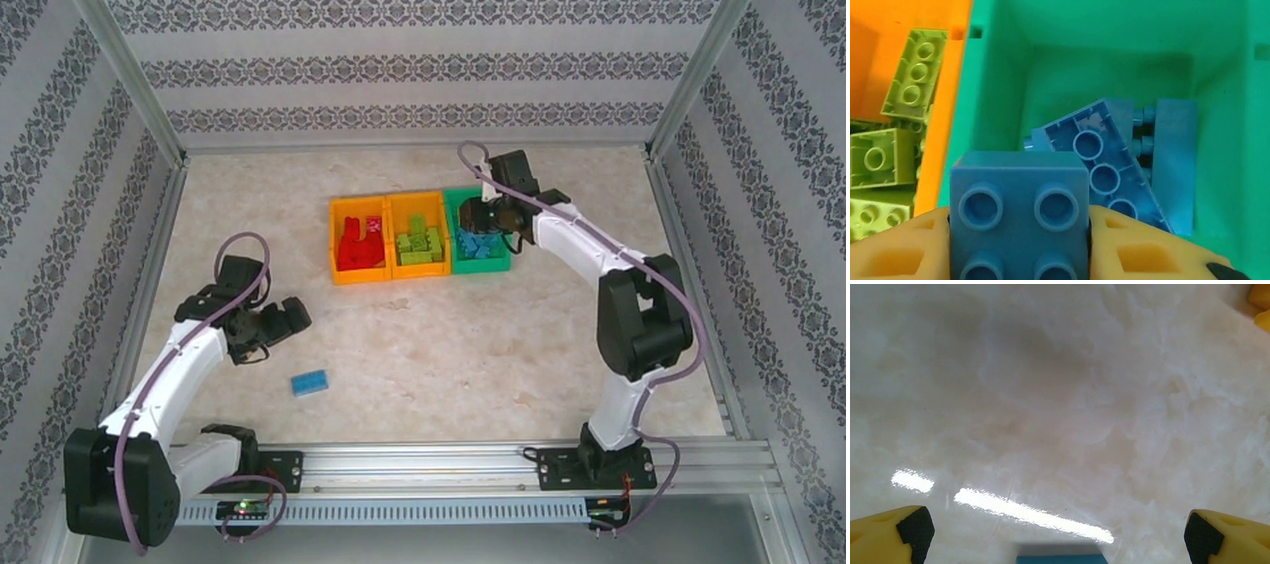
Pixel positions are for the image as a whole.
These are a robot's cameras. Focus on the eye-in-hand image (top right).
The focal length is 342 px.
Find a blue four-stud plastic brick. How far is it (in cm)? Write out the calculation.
Position in the image: (1020, 218)
Endpoints: (949, 226), (1090, 226)
Span in pixels = 1090 − 949 = 141 px
Physical span ≈ 3.0 cm
Distance from the camera = focal length × physical span / span in pixels = 342 × 3.0 / 141 = 7.3 cm
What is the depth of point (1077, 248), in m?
0.07
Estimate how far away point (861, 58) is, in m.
0.23
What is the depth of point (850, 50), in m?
0.22
